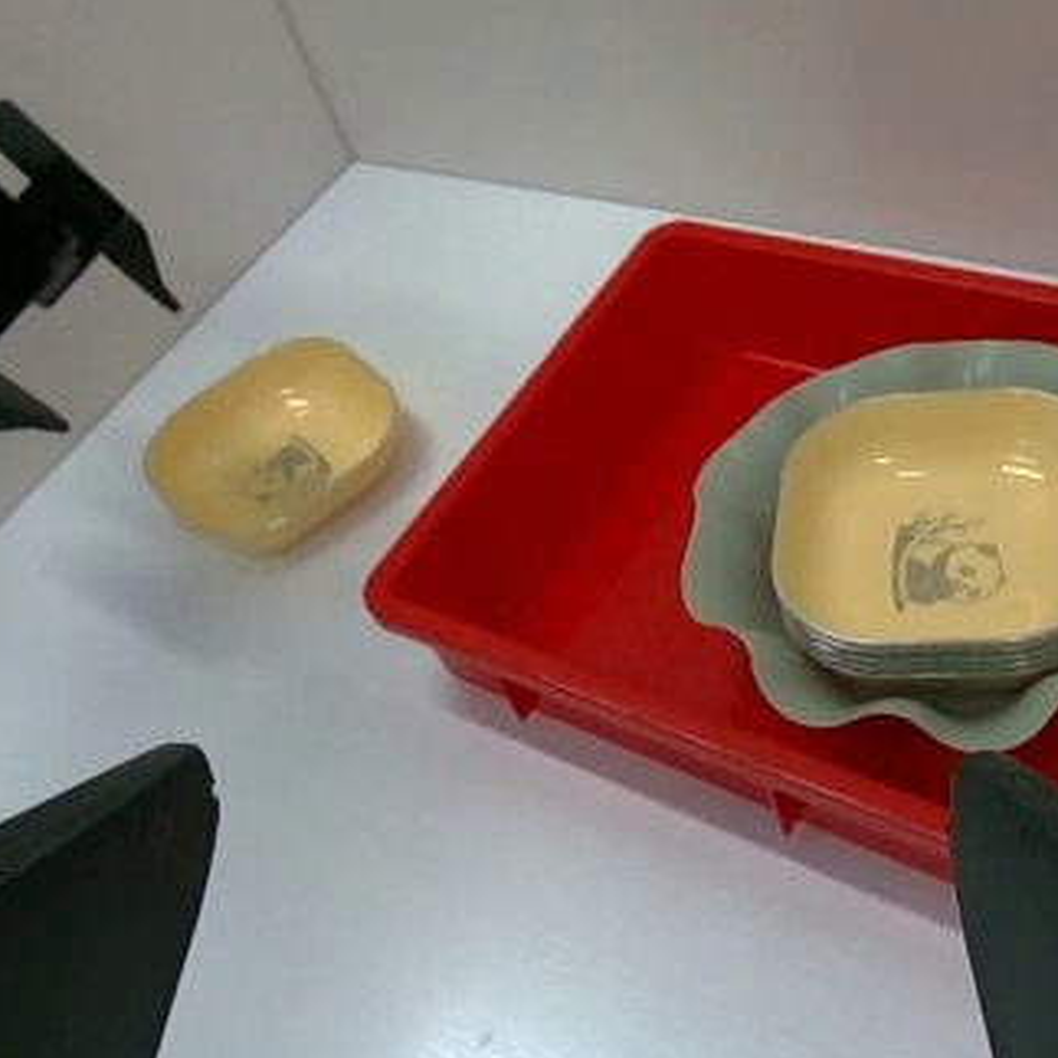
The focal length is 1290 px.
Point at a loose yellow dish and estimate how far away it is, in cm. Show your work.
Position in the image: (273, 440)
Endpoints: (181, 521), (375, 371)
Span in pixels = √((375 − 181)² + (521 − 371)²) = 245 px
Real span ≈ 14.5 cm
Depth = focal length × real span / span in pixels = 1290 × 14.5 / 245 = 76.3 cm
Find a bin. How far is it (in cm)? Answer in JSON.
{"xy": [630, 725], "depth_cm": 53.2}
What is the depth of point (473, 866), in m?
0.585
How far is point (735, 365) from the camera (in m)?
0.742
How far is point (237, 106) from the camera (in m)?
0.889
